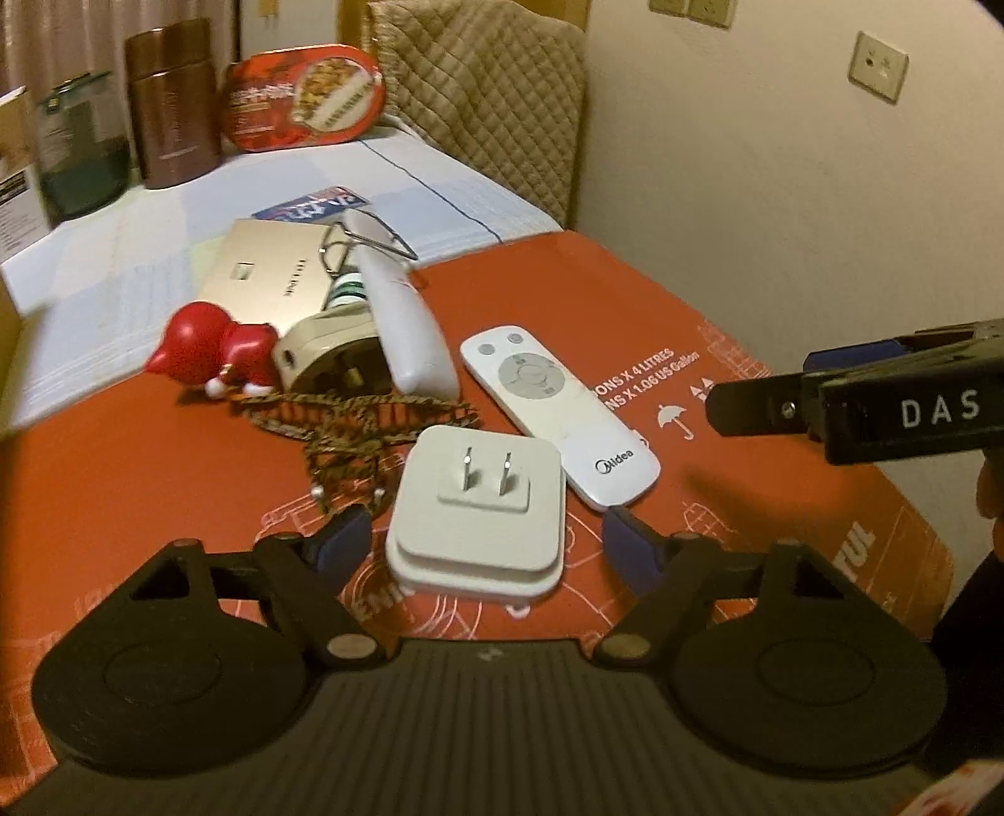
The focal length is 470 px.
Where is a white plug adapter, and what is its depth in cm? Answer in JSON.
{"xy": [475, 525], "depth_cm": 15.3}
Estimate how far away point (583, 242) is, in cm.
36.6
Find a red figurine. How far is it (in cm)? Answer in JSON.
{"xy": [207, 349], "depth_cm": 19.7}
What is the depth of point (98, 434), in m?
0.187
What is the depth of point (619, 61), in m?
0.702
